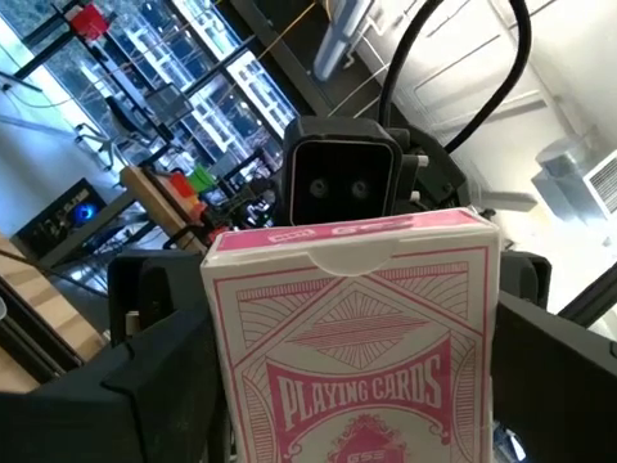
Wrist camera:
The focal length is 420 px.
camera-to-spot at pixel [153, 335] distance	0.08 meters.
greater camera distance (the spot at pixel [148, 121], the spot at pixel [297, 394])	The spot at pixel [148, 121].
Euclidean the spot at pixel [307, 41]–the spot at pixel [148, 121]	1.88 meters.
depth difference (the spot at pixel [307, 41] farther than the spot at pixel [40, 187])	1.61 meters.
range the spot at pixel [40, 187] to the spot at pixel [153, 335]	3.36 meters.
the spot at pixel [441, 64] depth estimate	3.81 meters.
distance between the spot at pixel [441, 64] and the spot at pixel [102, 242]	3.22 meters.
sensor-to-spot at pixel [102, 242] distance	2.44 meters.
